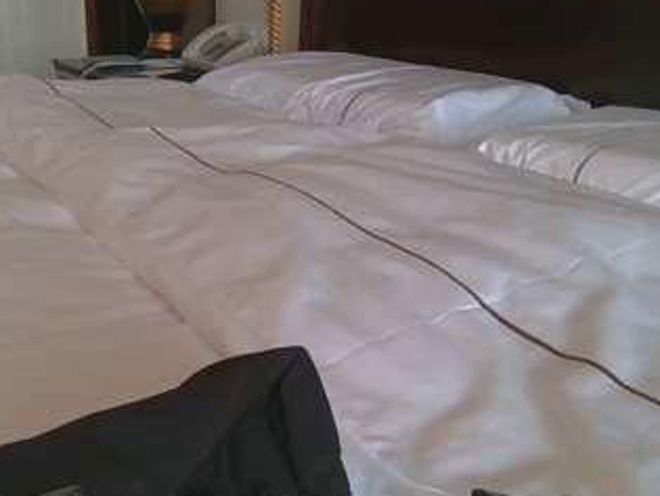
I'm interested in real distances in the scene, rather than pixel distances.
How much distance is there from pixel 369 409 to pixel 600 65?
126.0 cm

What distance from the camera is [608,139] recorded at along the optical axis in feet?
3.901

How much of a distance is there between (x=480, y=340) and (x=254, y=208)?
0.987 feet

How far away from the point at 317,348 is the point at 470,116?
1.005 metres

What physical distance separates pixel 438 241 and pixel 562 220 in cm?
11.9

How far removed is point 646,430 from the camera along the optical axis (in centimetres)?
51.0

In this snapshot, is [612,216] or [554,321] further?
[612,216]

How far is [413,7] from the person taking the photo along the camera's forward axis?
1998mm

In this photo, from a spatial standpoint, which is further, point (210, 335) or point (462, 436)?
point (210, 335)

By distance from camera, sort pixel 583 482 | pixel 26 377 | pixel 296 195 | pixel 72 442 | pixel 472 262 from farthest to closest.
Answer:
pixel 296 195
pixel 472 262
pixel 26 377
pixel 583 482
pixel 72 442

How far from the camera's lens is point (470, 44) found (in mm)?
1871

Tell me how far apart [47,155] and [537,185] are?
658 millimetres

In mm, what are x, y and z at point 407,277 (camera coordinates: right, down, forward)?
(63, 25, 692)

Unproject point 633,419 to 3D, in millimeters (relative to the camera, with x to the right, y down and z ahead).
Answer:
(186, 107, 521)

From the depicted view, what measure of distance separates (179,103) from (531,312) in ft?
3.342

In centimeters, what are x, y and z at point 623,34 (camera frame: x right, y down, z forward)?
(52.3, -38.2, 157.6)

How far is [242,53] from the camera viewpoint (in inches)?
92.65

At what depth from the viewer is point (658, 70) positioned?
1534 millimetres

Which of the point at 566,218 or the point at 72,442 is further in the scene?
the point at 566,218

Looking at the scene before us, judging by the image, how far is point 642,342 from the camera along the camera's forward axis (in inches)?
23.77

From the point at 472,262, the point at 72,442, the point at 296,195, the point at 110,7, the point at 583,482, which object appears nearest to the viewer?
the point at 72,442

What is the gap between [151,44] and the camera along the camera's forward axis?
2620 millimetres

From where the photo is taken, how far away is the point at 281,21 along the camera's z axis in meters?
2.515
